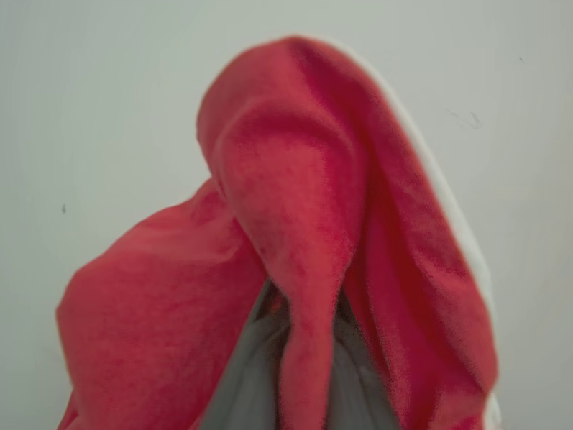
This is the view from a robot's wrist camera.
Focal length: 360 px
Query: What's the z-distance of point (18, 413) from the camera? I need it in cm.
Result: 35.2cm.
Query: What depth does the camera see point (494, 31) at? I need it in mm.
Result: 410mm.
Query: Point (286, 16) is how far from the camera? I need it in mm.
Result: 355mm.
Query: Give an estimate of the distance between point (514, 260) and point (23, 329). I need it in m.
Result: 0.593m.
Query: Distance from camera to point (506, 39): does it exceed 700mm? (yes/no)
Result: No.
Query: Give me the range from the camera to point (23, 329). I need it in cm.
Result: 34.1cm.
